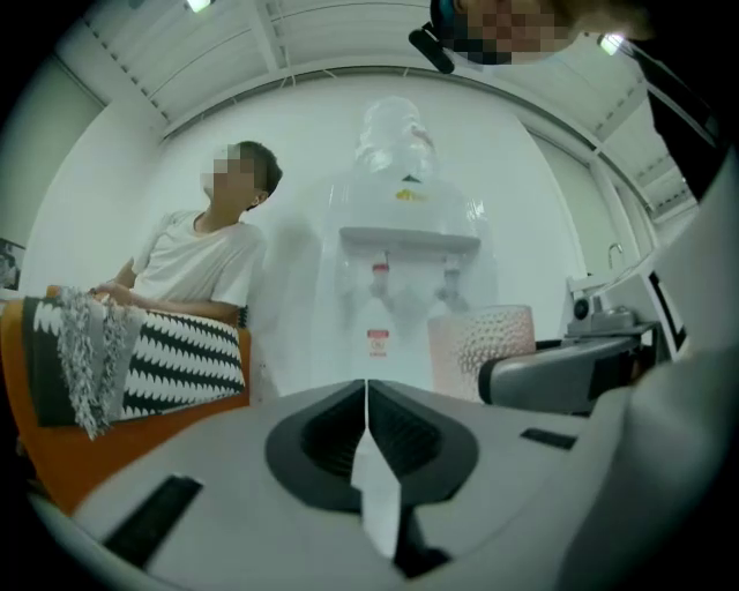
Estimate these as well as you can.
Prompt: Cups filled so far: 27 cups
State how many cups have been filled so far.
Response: 27 cups

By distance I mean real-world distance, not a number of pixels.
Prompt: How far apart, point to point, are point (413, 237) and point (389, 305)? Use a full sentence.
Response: Point (389, 305) lies at a distance from point (413, 237) of about 4.7 in.

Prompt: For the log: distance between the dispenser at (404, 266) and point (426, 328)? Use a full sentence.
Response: Point (426, 328) lies at a distance from the dispenser at (404, 266) of about 4.3 in.

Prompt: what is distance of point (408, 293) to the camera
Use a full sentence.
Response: From the viewpoint of this photo, point (408, 293) is 11.0 in away.

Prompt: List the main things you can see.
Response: Water dispenser, pinkish cup, gripper, patterned fringed cloth, orange seat back, people.

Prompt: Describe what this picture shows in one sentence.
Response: A wide-angle view from a gripper shows a white water dispenser against a wall, a textured pinkish cup in front of it, and a person in a white shirt leaning on an orange seat back at the left.

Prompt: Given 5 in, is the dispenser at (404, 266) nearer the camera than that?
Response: no

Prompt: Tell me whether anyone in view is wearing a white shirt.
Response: Yes, the person on the left is wearing one.

